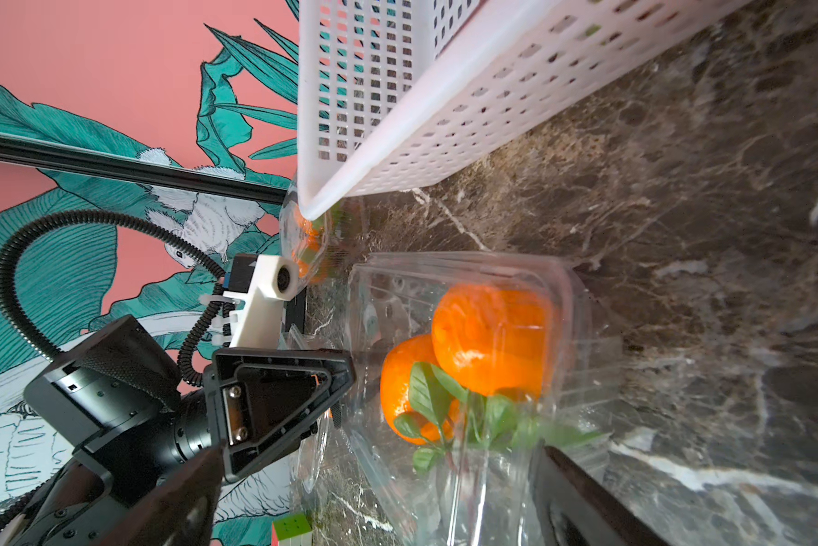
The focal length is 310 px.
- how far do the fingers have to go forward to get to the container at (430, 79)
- 4.5 centimeters.
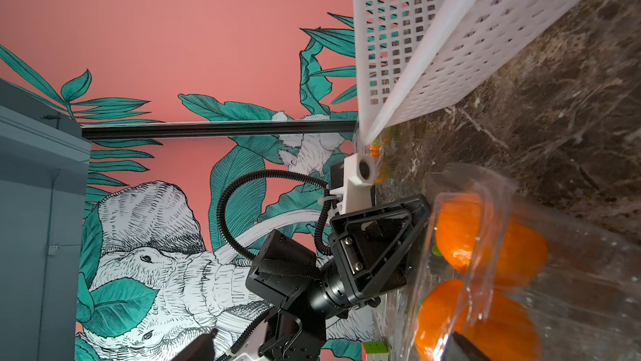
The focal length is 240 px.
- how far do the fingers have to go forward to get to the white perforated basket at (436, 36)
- 6.8 centimeters.
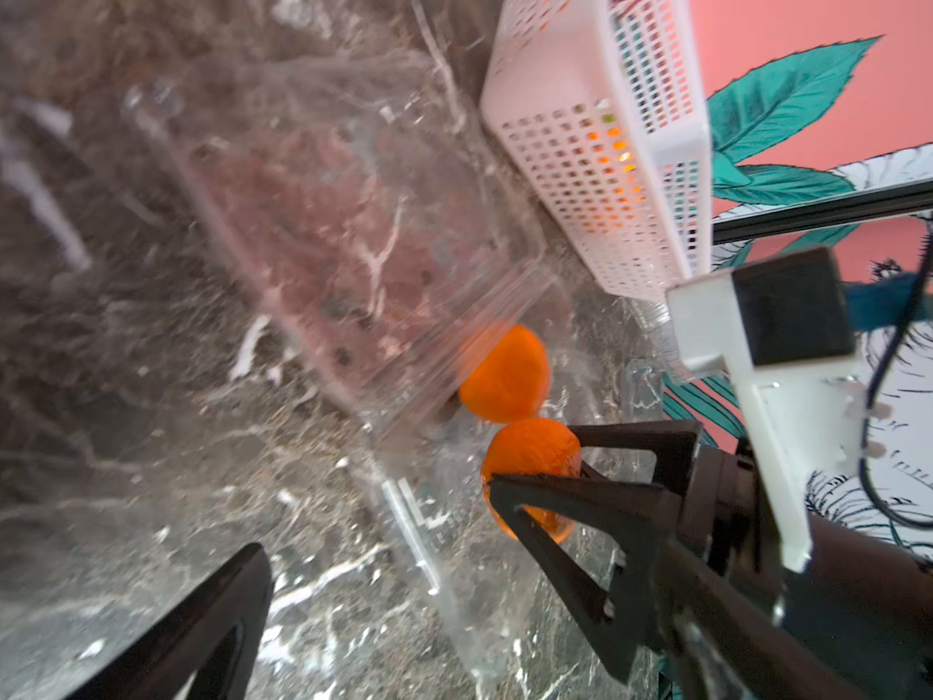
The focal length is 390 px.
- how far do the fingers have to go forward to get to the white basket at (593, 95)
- 19.7 centimeters.
